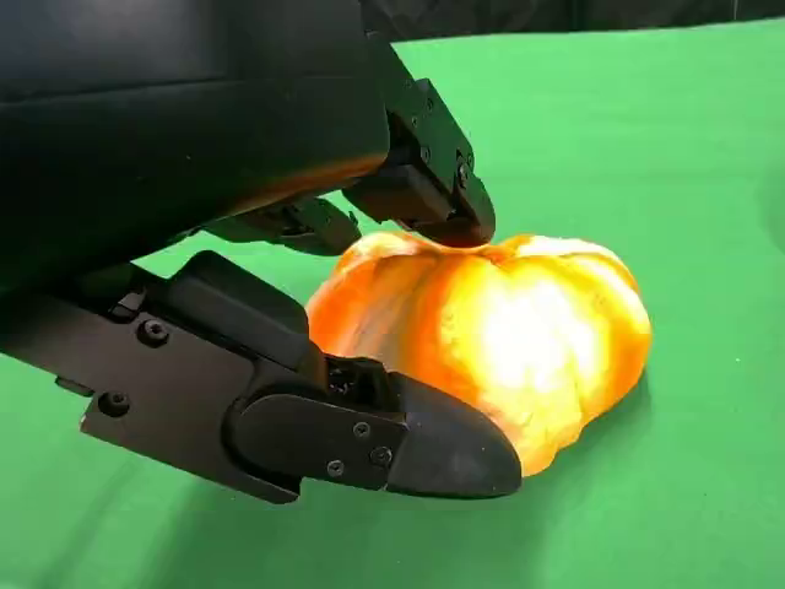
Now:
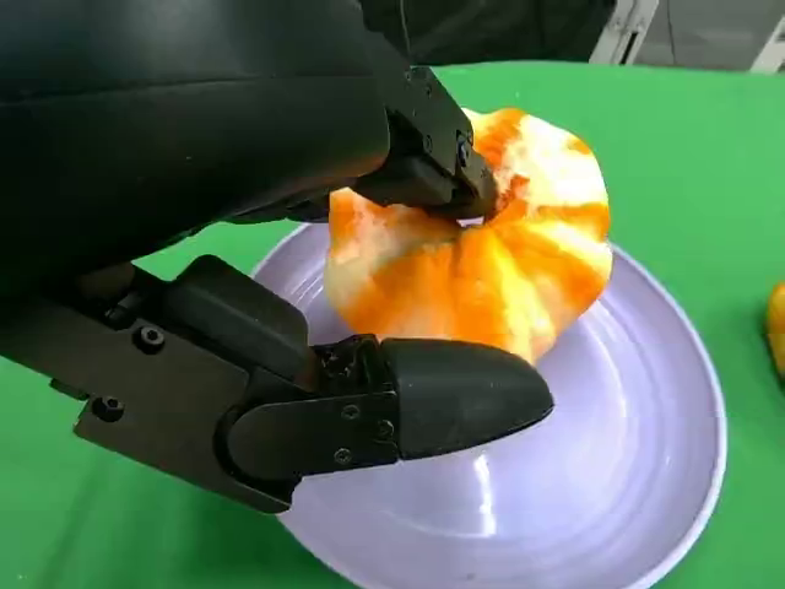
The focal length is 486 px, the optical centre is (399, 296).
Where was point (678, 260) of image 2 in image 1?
out of view
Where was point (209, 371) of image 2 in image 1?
on the gripper
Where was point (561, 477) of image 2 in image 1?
out of view
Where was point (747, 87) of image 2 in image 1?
out of view
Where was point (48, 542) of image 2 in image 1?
[751, 342]
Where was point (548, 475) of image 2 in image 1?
out of view
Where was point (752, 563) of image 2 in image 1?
out of view
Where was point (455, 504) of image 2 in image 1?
out of view
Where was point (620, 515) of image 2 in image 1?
out of view
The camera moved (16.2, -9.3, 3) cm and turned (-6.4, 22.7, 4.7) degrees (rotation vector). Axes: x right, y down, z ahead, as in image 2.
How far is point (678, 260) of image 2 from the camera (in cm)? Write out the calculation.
Same point in image 1: out of view, so can't triangulate
Depth ≈ 27.5 cm
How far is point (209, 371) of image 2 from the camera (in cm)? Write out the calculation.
Same point in image 1: it moves with the camera, so can't triangulate
Depth ≈ 8.1 cm
